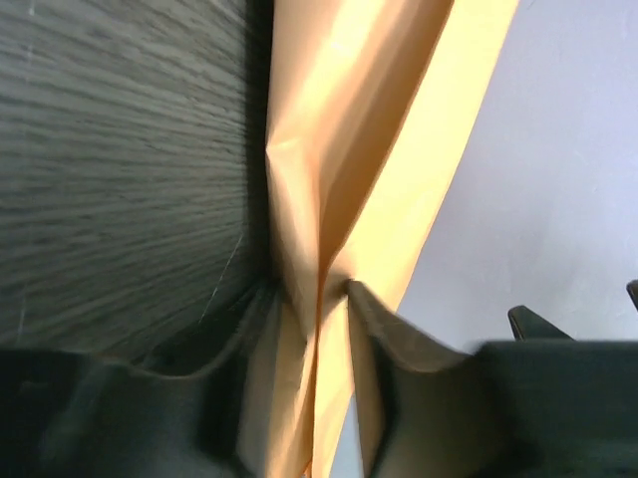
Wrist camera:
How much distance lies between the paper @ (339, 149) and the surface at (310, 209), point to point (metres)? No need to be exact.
0.02 metres
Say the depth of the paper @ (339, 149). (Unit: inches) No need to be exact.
5 inches
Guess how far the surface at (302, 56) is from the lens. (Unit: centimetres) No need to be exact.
10 centimetres
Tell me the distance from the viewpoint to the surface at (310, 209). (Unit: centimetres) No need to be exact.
12 centimetres
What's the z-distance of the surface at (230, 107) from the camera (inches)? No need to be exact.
4 inches
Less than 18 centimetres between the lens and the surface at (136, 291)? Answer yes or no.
Yes
